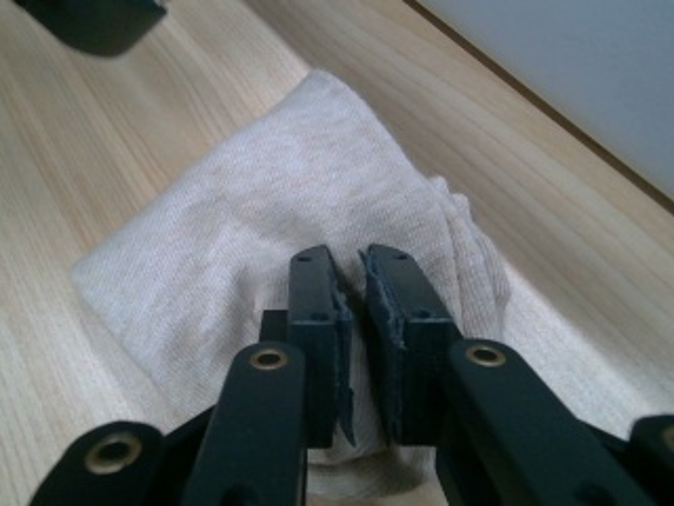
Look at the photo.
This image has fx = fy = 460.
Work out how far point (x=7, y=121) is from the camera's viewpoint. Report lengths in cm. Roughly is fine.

15 centimetres.

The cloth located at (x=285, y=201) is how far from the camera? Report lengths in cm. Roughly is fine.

10 centimetres.

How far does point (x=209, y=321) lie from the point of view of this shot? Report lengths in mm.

89 millimetres.

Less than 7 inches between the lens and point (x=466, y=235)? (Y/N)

Y.

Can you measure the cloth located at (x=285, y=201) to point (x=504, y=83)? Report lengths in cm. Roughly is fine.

10 centimetres.

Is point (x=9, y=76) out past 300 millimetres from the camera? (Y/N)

N.

